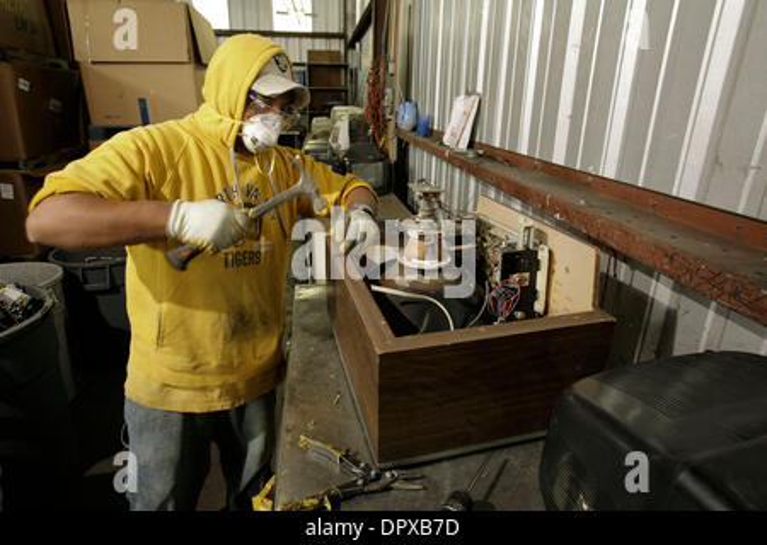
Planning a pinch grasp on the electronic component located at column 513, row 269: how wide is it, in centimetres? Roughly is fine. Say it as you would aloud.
thirteen centimetres

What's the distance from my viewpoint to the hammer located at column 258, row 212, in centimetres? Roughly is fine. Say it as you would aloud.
one hundred three centimetres

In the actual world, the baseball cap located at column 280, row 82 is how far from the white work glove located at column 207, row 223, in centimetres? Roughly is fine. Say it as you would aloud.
thirty-six centimetres

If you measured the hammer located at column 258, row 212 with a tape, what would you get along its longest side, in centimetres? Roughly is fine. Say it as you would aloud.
thirty-two centimetres

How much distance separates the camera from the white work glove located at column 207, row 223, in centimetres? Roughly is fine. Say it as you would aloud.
ninety-three centimetres

